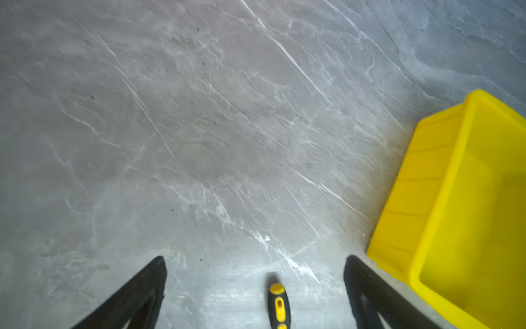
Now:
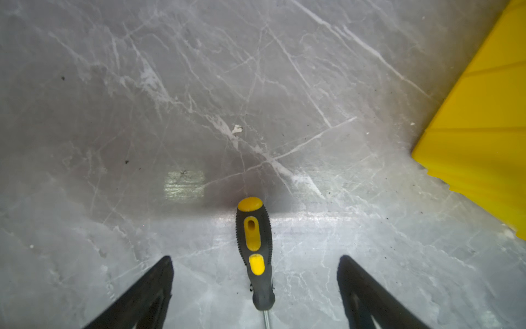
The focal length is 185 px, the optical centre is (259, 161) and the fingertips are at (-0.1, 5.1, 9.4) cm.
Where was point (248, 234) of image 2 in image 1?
[277, 310]
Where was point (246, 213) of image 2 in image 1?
[276, 295]
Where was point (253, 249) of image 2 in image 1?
[280, 321]
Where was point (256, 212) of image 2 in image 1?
[282, 295]
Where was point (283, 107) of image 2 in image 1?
[293, 226]
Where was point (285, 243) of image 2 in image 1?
[297, 316]
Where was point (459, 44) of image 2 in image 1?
[379, 192]
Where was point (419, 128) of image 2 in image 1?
[368, 237]
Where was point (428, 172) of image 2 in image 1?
[377, 264]
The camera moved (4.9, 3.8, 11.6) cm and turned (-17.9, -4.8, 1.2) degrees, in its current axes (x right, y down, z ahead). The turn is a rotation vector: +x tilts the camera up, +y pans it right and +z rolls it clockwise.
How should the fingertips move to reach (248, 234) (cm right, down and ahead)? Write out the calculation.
Match in image 1: (277, 310)
Lens distortion: small
With the camera's turn undone = (277, 310) rotated by (17.9, 4.8, -1.2) degrees = (291, 232)
Disparity in x = 291 − 248 = 43 px
Pixels from centre = 291 − 259 = 32 px
Depth = (focal length × move right − pixels from centre × move ahead) ÷ disparity = (185 × 4.9 − 32 × 11.6) ÷ 43 = (906.5 − 371.2) ÷ 43 = 535.3 ÷ 43 = 12.4 cm
Right of the camera ≈ -0.7 cm
Down from the camera ≈ 4.6 cm
Offset = (right, down, depth) − fingertips = (-0.7, 4.6, 12.4) − (-0.1, 5.1, 9.4) = (-0.6, -0.5, 3.0) cm
Between the fingers? no
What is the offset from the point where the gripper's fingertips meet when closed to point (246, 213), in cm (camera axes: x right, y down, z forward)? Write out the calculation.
Match in image 1: (276, 295)
Lens distortion: small
With the camera's turn undone = (276, 295) rotated by (17.9, 4.8, -1.2) degrees = (290, 222)
Disparity in x = 290 − 246 = 44 px
Pixels from centre = 290 − 259 = 31 px
Depth = (focal length × move right − pixels from centre × move ahead) ÷ disparity = (185 × 4.9 − 31 × 11.6) ÷ 44 = (906.5 − 359.6) ÷ 44 = 546.9 ÷ 44 = 12.4 cm
Right of the camera ≈ -0.8 cm
Down from the camera ≈ 3.3 cm
Offset = (right, down, depth) − fingertips = (-0.8, 3.3, 12.4) − (-0.1, 5.1, 9.4) = (-0.7, -1.8, 3.0) cm
Between the fingers? no
